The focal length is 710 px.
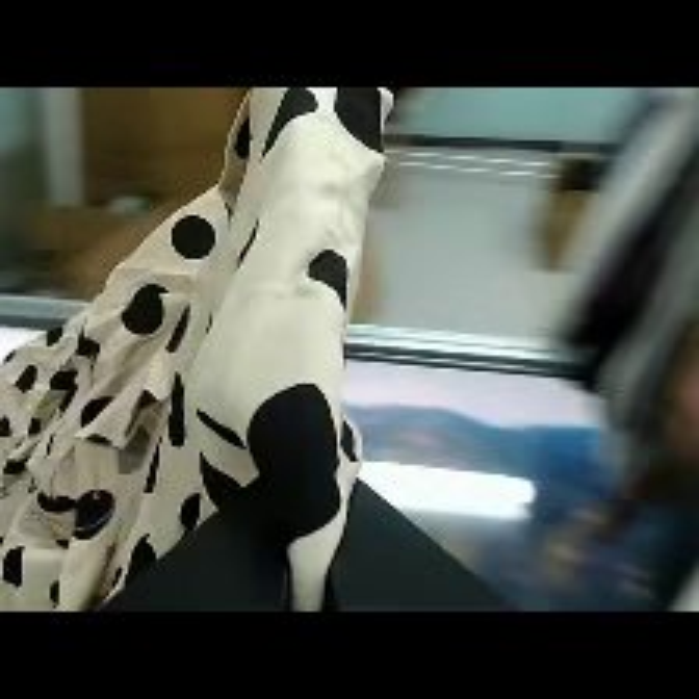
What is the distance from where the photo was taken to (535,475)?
797mm

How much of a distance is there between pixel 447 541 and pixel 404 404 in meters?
0.24

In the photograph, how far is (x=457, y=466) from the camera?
80.8 centimetres

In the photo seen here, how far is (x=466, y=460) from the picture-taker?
82.0cm

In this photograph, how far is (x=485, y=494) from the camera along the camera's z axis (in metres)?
0.77

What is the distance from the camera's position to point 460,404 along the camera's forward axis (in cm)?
92.0

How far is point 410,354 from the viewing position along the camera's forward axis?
101.1 centimetres

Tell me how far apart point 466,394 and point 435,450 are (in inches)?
5.54

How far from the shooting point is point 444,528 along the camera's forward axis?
0.72m

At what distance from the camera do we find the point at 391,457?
0.82 metres

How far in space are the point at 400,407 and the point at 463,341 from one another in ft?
0.58

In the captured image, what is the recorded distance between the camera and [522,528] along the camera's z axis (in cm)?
72.2

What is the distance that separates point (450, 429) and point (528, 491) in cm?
13.3

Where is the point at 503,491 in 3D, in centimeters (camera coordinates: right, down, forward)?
(21.7, 11.2, 77.2)

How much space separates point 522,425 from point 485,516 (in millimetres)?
185

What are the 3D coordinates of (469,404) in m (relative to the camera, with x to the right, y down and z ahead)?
(0.215, 0.021, 0.921)

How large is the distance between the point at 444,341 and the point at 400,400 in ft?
0.49

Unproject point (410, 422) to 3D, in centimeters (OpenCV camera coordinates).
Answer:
(13.2, 4.3, 87.9)
